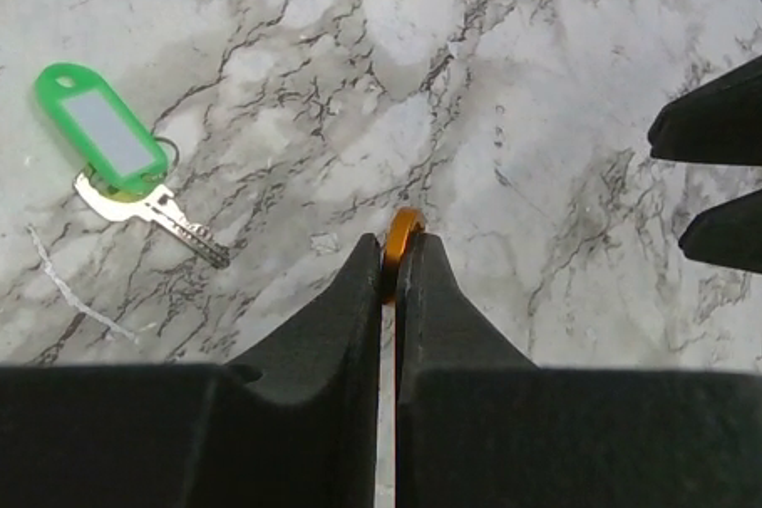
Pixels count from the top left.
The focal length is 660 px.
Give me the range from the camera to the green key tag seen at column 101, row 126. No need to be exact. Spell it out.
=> Twenty centimetres.
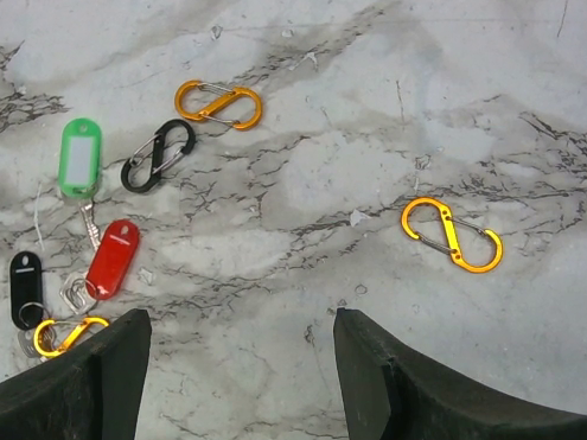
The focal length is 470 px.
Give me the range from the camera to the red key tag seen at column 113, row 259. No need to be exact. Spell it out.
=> Twenty-seven centimetres.
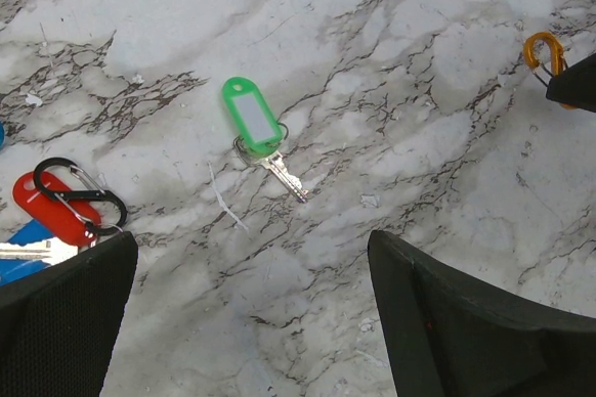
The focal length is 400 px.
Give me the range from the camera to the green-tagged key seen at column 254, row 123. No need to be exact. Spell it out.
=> Twenty-two centimetres.
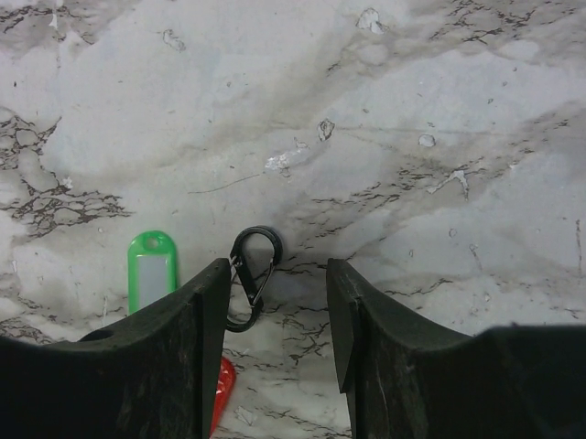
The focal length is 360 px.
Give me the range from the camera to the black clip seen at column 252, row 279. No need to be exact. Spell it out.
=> Seventeen centimetres.
